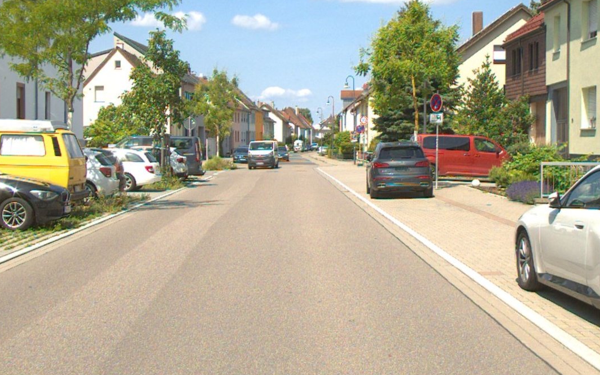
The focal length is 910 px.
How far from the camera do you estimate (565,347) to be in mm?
7249

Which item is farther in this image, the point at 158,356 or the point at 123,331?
the point at 123,331

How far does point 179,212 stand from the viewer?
73.1 feet

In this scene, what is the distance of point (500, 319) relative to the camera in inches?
333

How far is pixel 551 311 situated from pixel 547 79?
2984cm

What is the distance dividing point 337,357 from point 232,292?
301cm

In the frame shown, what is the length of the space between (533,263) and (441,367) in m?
3.65

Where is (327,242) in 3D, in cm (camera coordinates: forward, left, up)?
(1495, -46, -86)

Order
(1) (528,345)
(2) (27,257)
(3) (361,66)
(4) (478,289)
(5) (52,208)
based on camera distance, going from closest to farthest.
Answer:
(1) (528,345)
(4) (478,289)
(2) (27,257)
(5) (52,208)
(3) (361,66)

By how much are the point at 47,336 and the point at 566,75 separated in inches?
1165

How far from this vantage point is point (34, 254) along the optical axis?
13.8 metres

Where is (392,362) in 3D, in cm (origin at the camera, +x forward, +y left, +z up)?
(674, -68, -122)

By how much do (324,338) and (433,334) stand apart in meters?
0.92

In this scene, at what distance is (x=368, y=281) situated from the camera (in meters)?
10.7

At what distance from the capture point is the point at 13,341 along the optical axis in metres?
7.37

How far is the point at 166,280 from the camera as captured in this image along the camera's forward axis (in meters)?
10.7

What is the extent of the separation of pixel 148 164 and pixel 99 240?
16.4 metres

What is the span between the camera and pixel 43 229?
17.4 m

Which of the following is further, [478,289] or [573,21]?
[573,21]

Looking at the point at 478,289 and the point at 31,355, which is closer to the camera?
the point at 31,355

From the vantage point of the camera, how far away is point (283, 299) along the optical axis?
369 inches

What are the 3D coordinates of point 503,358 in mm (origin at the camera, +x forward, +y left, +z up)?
(6790, -1506, -1208)

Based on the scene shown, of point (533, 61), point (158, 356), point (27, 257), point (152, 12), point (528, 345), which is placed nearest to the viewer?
point (158, 356)
